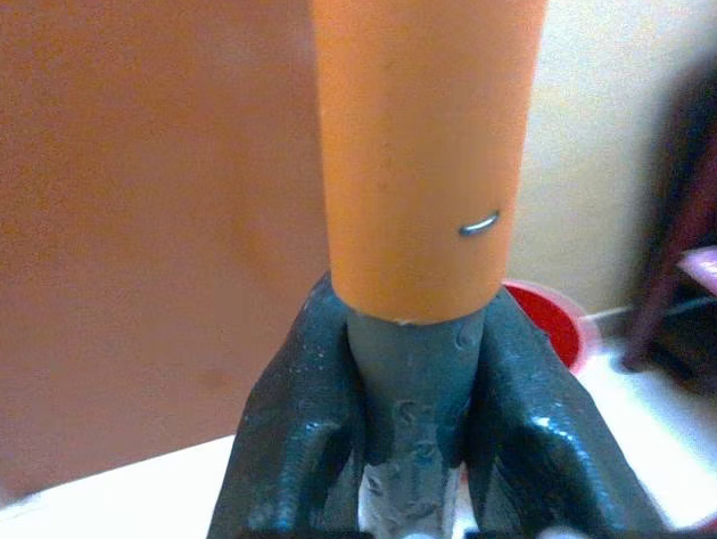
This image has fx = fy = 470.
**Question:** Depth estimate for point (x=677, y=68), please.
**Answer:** Approximately 30.2 inches.

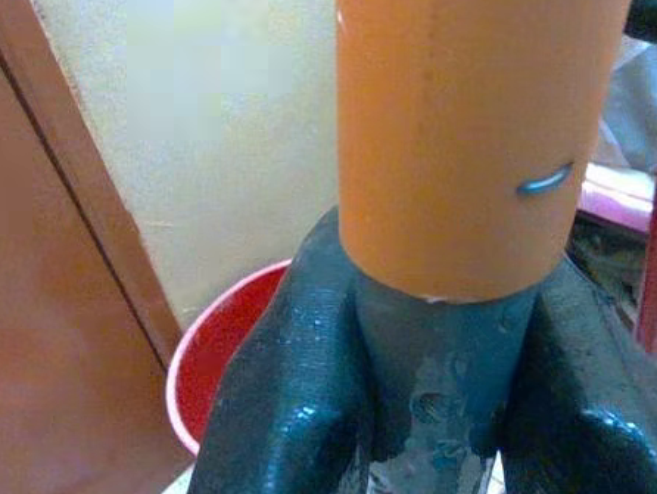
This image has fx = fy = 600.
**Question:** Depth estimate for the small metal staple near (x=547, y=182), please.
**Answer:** Approximately 2.1 inches.

